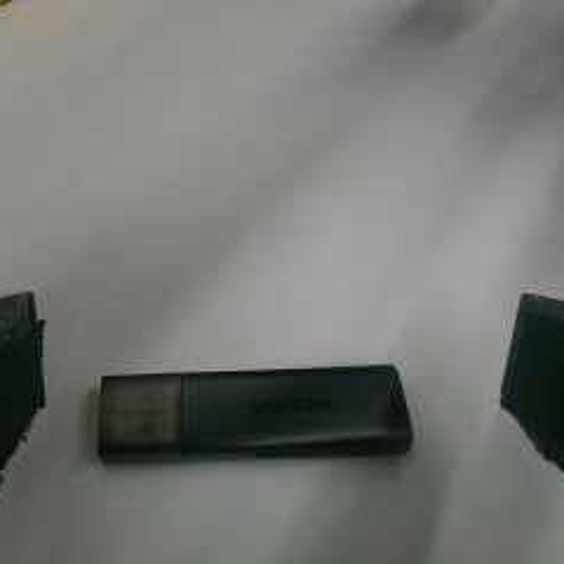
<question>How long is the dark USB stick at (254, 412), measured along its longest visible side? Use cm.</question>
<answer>6.1 cm.</answer>
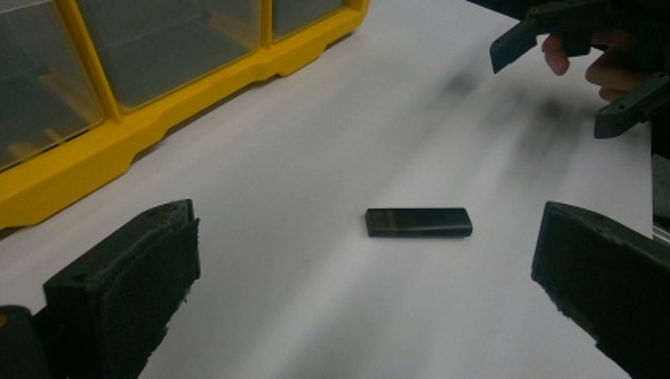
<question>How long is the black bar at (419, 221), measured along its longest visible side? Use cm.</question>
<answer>6.1 cm.</answer>
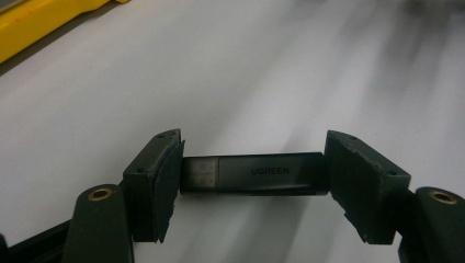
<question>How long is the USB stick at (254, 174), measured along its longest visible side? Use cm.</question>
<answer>5.3 cm.</answer>
